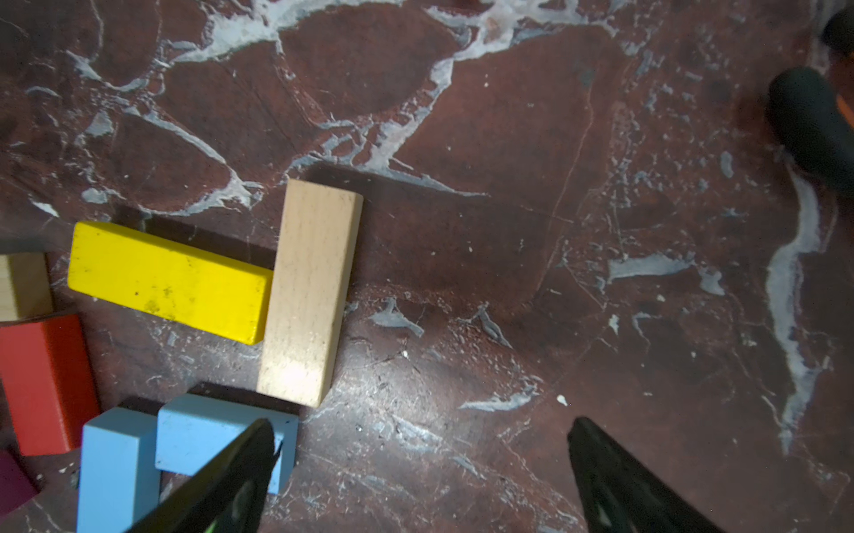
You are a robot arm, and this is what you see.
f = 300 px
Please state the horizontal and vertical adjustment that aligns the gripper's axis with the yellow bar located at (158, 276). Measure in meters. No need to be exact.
left: 0.12 / up: 0.02
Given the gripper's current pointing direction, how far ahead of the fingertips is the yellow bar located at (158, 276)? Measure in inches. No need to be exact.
2
